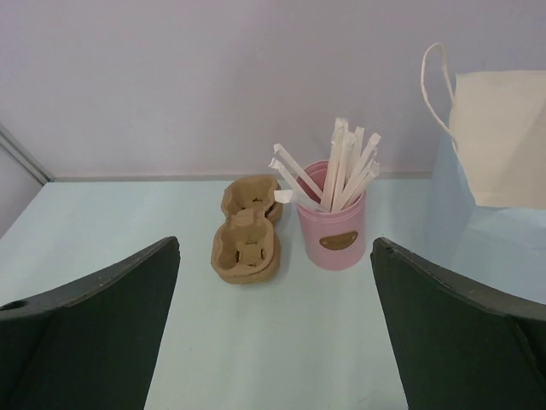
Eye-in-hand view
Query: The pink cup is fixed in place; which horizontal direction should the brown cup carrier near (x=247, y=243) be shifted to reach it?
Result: right
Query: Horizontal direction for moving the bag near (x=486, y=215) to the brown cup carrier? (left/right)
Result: left
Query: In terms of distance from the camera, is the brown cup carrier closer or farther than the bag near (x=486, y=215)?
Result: farther
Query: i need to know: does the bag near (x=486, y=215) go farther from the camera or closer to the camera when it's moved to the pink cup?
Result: farther
